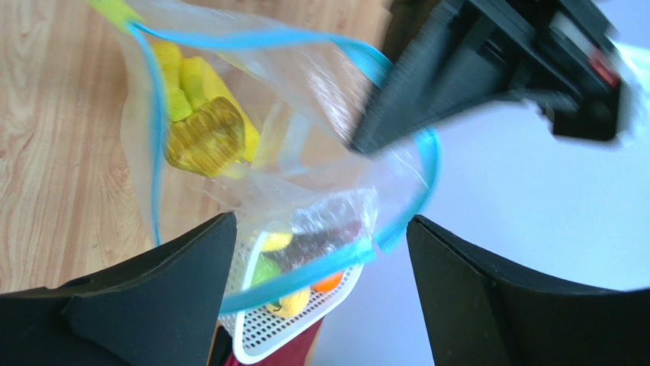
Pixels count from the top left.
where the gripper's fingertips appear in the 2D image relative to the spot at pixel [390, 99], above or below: below
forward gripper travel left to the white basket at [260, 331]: 5.6 centimetres
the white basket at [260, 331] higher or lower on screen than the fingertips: lower
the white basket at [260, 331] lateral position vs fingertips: 8.9 centimetres to the left
